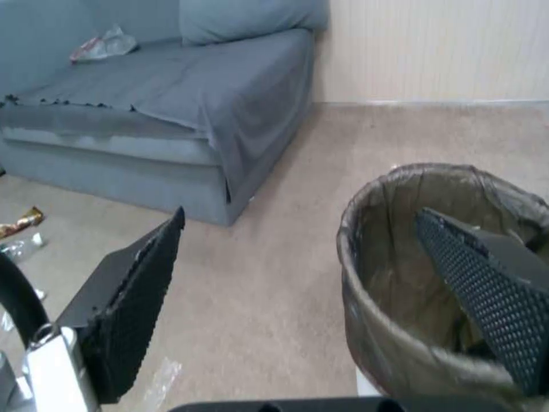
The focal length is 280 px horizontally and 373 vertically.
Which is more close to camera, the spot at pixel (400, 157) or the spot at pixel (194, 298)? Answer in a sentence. Between the spot at pixel (194, 298) and the spot at pixel (400, 157), the nearer to the camera turns out to be the spot at pixel (194, 298).
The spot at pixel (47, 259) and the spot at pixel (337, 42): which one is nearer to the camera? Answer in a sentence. Between the spot at pixel (47, 259) and the spot at pixel (337, 42), the one closer to the camera is the spot at pixel (47, 259).
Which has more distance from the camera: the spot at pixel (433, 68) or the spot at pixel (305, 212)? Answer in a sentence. Out of the spot at pixel (305, 212) and the spot at pixel (433, 68), the one further from the camera is the spot at pixel (433, 68).
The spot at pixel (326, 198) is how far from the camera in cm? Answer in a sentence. The spot at pixel (326, 198) lies at roughly 89.6 cm from the camera.
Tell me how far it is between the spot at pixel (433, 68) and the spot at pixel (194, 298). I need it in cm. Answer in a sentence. A straight line from the spot at pixel (433, 68) to the spot at pixel (194, 298) would be 114.5 cm long.
